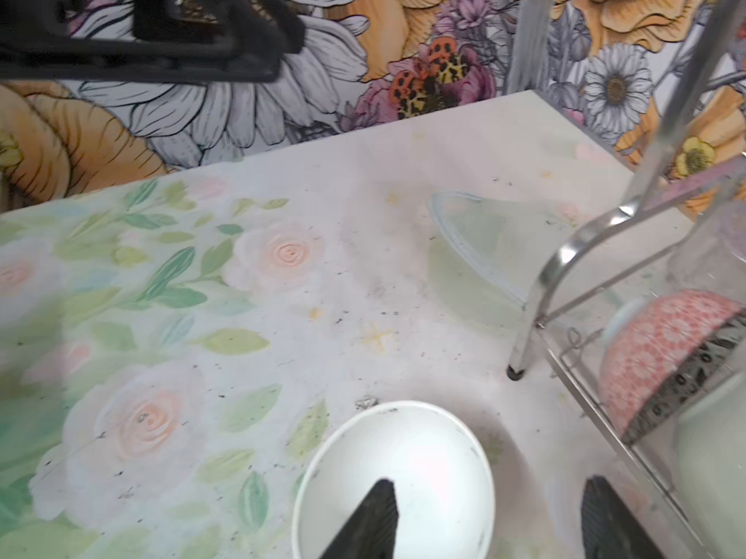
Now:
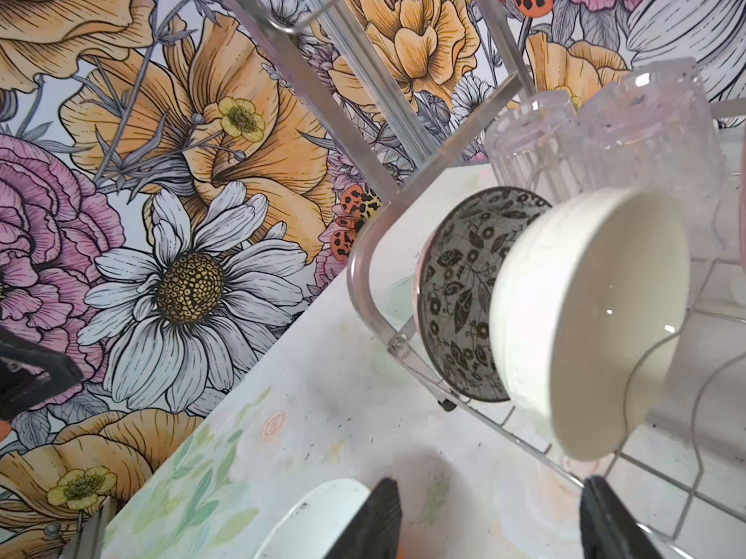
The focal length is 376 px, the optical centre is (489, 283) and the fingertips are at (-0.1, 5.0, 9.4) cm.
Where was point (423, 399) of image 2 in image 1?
[486, 349]
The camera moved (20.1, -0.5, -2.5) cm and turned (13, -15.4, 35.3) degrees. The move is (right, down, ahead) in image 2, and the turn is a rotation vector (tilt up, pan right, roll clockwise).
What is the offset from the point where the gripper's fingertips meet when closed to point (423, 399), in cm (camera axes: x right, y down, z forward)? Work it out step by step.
Match in image 1: (486, 349)
Lens distortion: small
Without the rotation = (486, 349) rotated by (-13, 15.4, -35.3) degrees = (658, 398)
Shift in x = 658 - 423 = 235 px
Pixels from centre = 658 - 489 = 169 px
Depth = (focal length * move right - pixels from centre * move ahead) / shift = (376 * 20.1 - 169 * (-2.5)) / 235 = (7557.6 - (-422.5)) / 235 = 7980.1 / 235 = 34.0 cm
Right of the camera ≈ -6.0 cm
Down from the camera ≈ 9.7 cm
From the fingertips = (right, down, depth) - fingertips = (-6.0, 9.7, 34.0) - (-0.1, 5.0, 9.4) = (-5.9, 4.7, 24.6) cm
Would the fingertips close on that exact spot? no
